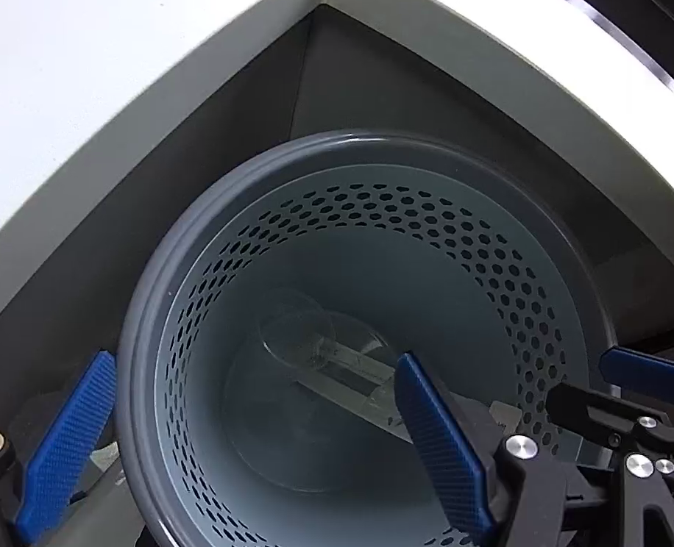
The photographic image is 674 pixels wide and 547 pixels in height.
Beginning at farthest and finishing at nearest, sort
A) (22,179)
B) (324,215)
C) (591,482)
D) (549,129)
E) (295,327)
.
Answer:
(295,327)
(324,215)
(549,129)
(22,179)
(591,482)

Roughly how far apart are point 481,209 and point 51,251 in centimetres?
23.2

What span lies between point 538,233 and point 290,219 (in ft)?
0.496

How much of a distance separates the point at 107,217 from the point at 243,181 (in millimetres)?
66

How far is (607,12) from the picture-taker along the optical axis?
1.553 ft

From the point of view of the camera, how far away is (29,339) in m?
0.176

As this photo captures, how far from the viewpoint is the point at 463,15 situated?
7.31 inches

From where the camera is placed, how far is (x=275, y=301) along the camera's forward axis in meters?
0.365

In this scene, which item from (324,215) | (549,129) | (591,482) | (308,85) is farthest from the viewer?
(308,85)

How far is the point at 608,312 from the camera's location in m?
0.231

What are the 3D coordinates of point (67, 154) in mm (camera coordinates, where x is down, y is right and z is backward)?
(-37, -85, -121)

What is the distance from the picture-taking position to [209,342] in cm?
29.0

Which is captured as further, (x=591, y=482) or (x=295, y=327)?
(x=295, y=327)

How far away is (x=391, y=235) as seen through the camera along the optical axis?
0.318 m

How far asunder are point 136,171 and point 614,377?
0.243m

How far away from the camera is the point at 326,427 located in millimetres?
419

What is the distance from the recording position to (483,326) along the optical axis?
33.2 cm

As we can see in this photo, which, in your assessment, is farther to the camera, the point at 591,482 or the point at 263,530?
the point at 263,530

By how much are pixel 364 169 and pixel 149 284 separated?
0.132m

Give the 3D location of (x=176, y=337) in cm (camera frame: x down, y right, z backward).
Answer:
(3.4, -8.1, -22.0)

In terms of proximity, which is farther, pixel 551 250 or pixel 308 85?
pixel 308 85

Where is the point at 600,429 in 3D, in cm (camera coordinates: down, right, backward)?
(5.5, 9.4, -13.1)

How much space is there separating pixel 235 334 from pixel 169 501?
0.191m
